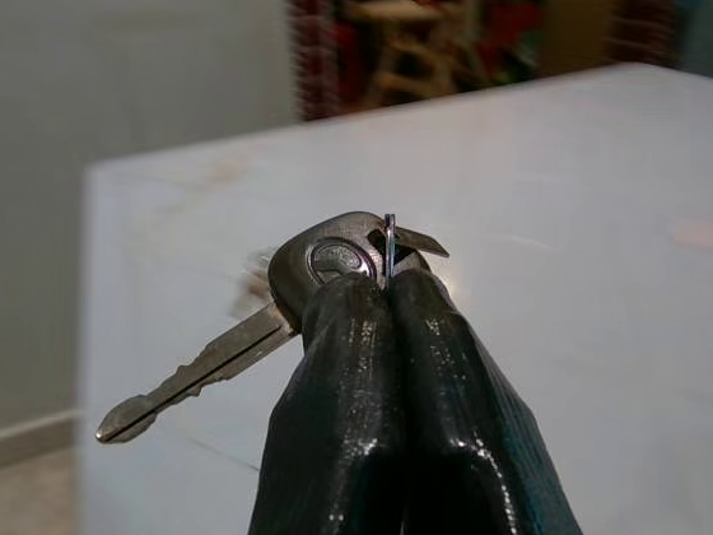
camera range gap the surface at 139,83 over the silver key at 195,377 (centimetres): 78.5
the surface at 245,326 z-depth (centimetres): 11.2
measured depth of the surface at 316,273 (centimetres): 11.3
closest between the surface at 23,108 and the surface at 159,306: surface at 159,306
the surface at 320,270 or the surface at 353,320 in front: surface at 353,320
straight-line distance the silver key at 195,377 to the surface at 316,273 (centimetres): 3.4
